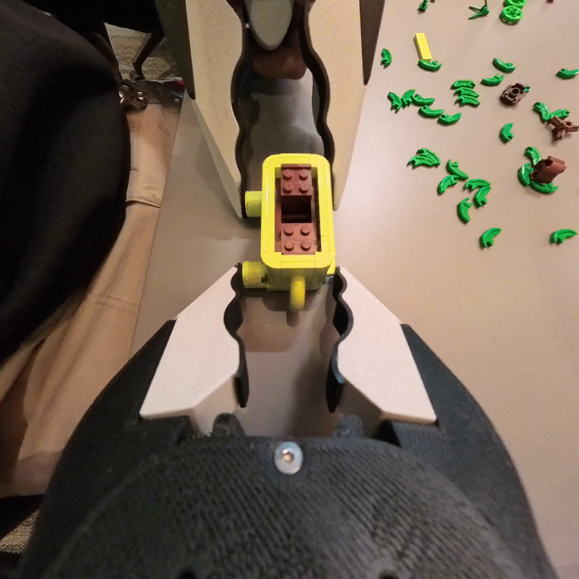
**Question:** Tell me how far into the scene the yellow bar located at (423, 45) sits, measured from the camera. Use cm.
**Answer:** 21 centimetres

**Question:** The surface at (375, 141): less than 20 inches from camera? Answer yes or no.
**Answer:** yes

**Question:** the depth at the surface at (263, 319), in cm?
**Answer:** 15 centimetres

